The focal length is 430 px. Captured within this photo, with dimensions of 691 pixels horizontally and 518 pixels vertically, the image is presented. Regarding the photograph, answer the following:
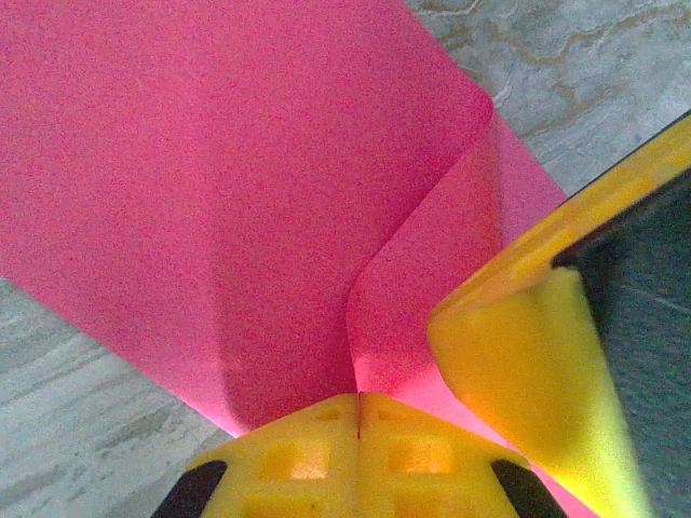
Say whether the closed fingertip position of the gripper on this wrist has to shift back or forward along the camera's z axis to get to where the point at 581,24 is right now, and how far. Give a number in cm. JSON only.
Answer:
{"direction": "forward", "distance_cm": 1.9}

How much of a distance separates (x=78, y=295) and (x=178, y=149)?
0.033m

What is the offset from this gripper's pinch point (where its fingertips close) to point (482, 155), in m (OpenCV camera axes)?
(0.031, -0.060, 0.010)

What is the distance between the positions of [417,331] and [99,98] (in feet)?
0.264

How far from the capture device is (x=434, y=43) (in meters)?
0.098

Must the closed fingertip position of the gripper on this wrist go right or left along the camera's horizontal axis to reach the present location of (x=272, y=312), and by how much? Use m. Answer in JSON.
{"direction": "left", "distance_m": 0.018}

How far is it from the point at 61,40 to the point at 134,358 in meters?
0.059

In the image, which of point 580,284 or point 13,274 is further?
point 13,274

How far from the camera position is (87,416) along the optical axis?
3.08 inches

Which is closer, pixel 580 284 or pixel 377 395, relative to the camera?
pixel 580 284

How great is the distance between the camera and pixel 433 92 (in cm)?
9.9

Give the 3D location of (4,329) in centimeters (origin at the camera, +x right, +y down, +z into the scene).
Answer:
(-6.1, 1.2, 7.4)

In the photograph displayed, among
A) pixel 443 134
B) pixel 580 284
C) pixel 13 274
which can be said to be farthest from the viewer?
pixel 443 134

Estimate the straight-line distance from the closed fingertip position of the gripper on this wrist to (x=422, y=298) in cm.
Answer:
3.1

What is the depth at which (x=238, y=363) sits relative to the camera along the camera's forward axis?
3.41 inches

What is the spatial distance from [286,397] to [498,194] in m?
0.069

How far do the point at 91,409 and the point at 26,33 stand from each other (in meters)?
0.068

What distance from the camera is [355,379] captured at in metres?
0.094

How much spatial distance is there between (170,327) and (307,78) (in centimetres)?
5.8

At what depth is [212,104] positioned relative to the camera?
0.083m

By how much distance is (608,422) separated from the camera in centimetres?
4.8

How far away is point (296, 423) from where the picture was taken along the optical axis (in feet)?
0.249

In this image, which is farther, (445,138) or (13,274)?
(445,138)

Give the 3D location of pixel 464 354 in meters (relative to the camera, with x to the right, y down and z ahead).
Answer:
(0.019, 0.015, 0.069)

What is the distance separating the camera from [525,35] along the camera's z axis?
10.6cm

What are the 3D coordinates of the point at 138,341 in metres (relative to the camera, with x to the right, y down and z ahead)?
(-0.041, 0.016, 0.081)

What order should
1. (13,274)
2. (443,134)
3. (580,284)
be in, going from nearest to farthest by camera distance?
(580,284) < (13,274) < (443,134)
